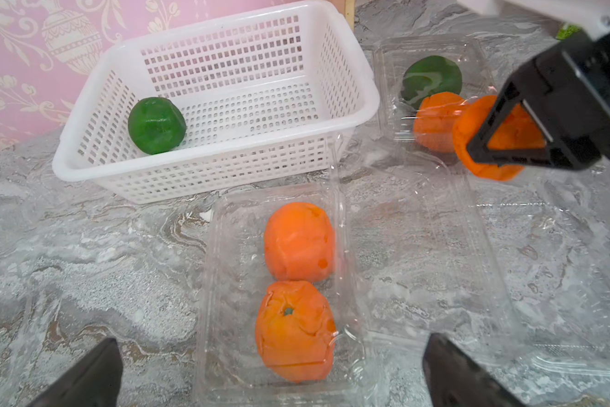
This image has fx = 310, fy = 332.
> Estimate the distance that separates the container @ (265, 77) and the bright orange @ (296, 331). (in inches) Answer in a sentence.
The container @ (265, 77) and the bright orange @ (296, 331) are 15.3 inches apart.
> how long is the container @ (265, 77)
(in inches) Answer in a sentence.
Based on the photo, the length of the container @ (265, 77) is estimated at 14.0 inches.
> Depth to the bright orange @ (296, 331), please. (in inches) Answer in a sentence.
From the viewpoint of this photo, the bright orange @ (296, 331) is 9.1 inches away.
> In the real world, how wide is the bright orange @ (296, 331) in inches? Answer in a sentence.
From the image, the width of the bright orange @ (296, 331) is estimated at 2.5 inches.
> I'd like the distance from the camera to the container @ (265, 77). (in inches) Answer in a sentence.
The camera sees the container @ (265, 77) at a depth of 20.3 inches.
